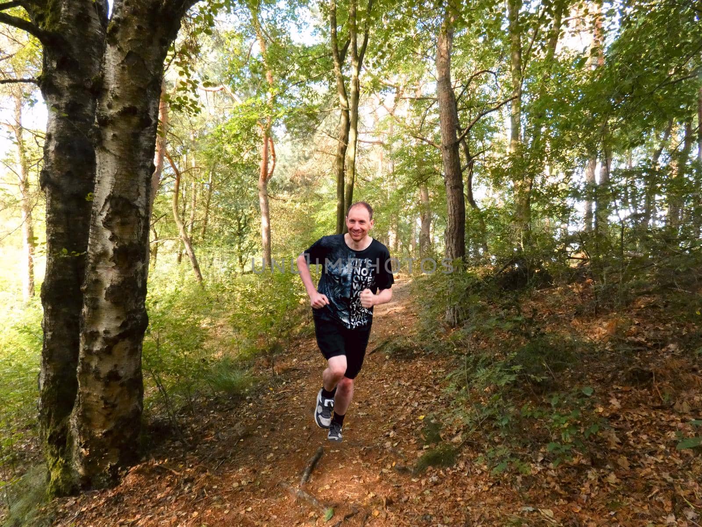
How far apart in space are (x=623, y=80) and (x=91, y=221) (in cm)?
583

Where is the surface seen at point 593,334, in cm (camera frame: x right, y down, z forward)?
(324, 95, 441)

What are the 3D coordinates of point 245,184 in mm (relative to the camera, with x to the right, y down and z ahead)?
(-6141, -4583, 19250)

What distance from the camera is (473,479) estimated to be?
109 inches

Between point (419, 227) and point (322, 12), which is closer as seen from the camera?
point (322, 12)

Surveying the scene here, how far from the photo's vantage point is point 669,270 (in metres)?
3.64

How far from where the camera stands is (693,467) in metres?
2.36

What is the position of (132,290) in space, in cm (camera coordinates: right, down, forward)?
(-200, 25, 303)

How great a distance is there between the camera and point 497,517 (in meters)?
2.30

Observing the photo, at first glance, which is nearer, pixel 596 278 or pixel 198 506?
pixel 198 506

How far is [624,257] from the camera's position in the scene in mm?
4082

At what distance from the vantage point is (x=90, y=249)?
2900 mm

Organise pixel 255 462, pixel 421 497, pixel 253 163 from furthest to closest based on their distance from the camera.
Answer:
pixel 253 163, pixel 255 462, pixel 421 497

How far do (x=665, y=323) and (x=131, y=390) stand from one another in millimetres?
6126

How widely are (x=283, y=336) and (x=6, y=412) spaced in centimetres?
463

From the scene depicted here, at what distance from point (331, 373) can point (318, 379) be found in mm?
2912

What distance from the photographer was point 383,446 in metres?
3.42

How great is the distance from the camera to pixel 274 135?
13.4 metres

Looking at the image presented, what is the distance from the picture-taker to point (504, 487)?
2598mm

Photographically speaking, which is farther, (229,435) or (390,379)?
(390,379)

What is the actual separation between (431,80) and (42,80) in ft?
46.0

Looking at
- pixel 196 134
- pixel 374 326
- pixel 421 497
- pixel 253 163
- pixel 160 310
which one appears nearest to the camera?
pixel 421 497

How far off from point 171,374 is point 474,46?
10963 millimetres
